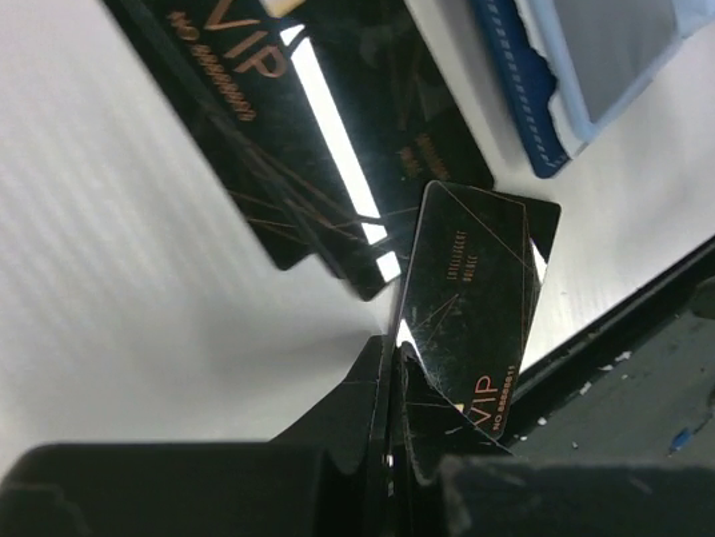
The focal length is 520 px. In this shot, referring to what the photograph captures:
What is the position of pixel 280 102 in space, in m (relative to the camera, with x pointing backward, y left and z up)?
(-0.123, 0.018, 0.038)

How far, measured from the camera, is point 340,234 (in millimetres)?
136

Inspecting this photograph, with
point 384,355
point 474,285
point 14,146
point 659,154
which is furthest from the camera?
point 659,154

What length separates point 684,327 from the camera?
21.3 centimetres

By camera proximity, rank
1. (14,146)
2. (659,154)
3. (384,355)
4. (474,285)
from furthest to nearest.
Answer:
1. (659,154)
2. (474,285)
3. (384,355)
4. (14,146)

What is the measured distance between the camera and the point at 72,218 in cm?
11.2

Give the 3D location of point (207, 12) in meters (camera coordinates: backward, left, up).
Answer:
(-0.113, 0.031, 0.054)

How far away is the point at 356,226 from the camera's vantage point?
13.7 cm

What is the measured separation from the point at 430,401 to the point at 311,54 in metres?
0.082

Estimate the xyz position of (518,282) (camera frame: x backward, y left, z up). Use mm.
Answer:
(-163, -51, -4)

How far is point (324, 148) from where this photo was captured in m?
0.129

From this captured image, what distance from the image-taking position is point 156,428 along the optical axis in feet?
0.423

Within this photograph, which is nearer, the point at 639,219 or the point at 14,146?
the point at 14,146

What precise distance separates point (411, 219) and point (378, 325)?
0.103ft

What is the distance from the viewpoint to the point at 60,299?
114 mm

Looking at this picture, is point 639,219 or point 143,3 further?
point 639,219

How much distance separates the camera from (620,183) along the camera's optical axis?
0.178 meters

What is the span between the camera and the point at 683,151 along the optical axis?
7.45 inches

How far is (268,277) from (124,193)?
0.038m

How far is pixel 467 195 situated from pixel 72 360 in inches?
4.25

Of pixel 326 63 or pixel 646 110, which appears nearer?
pixel 326 63

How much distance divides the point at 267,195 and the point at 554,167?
0.079 metres

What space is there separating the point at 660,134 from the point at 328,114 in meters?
0.128
